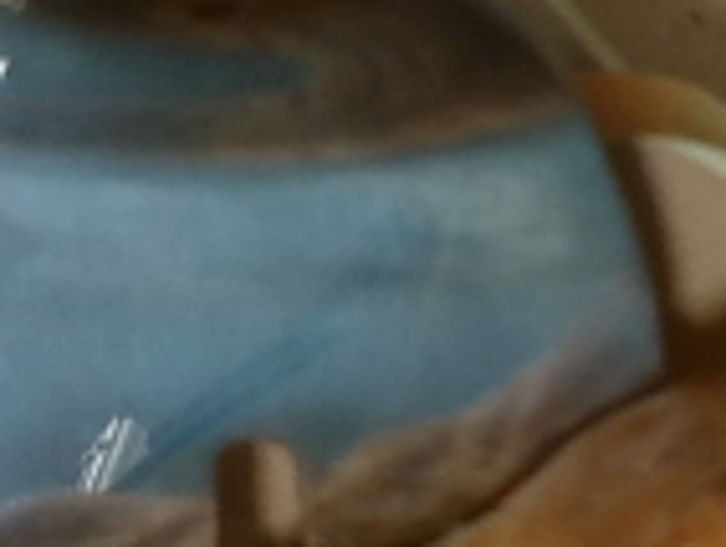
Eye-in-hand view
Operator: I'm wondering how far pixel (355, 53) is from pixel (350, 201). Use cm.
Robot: About 0.8 centimeters
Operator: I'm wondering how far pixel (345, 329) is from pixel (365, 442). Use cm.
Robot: About 0.6 centimeters
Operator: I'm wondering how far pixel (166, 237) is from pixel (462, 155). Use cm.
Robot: About 1.6 centimeters
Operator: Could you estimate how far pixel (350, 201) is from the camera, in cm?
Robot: About 8.2 centimeters
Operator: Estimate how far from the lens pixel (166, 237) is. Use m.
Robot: About 0.083 meters
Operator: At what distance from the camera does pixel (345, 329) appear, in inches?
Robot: About 3.3 inches
